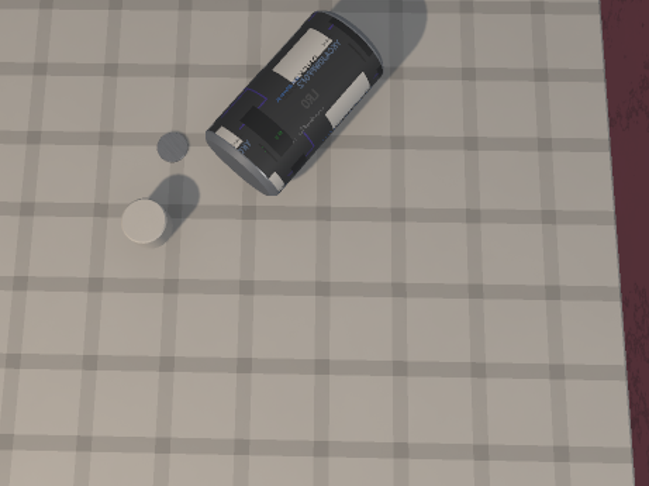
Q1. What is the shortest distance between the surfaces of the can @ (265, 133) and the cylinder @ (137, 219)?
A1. around 2.1 inches

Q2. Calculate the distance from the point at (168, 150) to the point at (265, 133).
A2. around 3.8 inches

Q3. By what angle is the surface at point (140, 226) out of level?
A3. around 0 degrees

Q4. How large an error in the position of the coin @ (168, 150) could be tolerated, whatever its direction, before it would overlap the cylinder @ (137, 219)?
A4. around 1.3 inches

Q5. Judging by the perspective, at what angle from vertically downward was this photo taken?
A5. around 8 degrees

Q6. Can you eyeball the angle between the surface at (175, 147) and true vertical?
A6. around 90 degrees

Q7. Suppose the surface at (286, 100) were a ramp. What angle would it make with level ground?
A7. around 3 degrees

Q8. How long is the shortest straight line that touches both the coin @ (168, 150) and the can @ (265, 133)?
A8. around 1.0 inches

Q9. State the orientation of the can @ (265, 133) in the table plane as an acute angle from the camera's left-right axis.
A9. around 50 degrees

